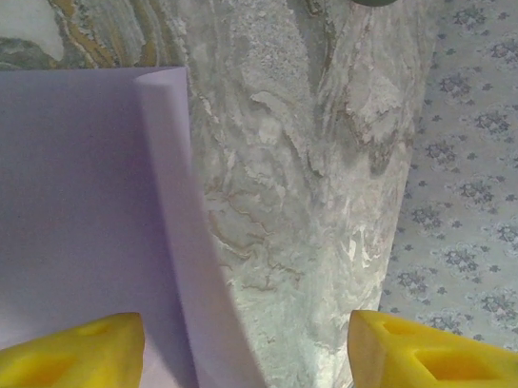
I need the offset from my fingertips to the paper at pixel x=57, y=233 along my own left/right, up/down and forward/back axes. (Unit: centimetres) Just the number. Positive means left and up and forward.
5.5, 1.3, 2.4
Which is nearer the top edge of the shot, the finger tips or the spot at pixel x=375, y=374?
the finger tips
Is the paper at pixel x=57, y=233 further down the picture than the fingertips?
no
